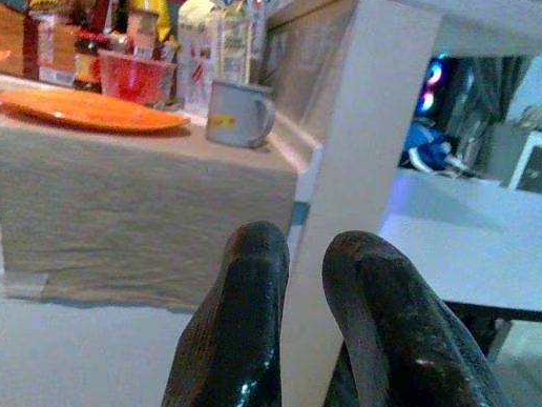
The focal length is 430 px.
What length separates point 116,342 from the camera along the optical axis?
0.547m

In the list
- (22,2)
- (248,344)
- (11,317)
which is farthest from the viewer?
(22,2)

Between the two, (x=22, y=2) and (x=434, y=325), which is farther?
(x=22, y=2)

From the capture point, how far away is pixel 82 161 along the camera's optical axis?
451mm

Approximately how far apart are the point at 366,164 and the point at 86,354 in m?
0.429

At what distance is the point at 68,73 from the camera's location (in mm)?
830

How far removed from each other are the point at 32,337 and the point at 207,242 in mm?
261

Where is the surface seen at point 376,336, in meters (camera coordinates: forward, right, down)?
(0.067, 0.017, 0.021)

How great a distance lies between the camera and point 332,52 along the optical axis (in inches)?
19.86

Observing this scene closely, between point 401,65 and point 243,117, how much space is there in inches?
7.87

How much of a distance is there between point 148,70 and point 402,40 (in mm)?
431

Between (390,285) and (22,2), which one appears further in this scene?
(22,2)

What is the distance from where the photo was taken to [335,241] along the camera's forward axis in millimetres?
99

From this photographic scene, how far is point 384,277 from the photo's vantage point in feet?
0.246

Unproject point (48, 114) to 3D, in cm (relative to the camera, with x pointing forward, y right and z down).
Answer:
(45.0, -23.3, -9.4)

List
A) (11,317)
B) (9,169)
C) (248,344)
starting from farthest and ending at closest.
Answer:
1. (11,317)
2. (9,169)
3. (248,344)

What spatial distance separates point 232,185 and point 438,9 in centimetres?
28.3

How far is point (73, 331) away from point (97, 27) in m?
0.555

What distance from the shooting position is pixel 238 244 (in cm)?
8.9

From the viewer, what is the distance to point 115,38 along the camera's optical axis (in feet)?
2.547

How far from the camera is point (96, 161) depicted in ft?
1.484

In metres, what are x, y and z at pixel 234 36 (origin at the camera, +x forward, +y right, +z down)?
(0.742, -0.062, -0.288)

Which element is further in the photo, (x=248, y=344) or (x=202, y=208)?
(x=202, y=208)
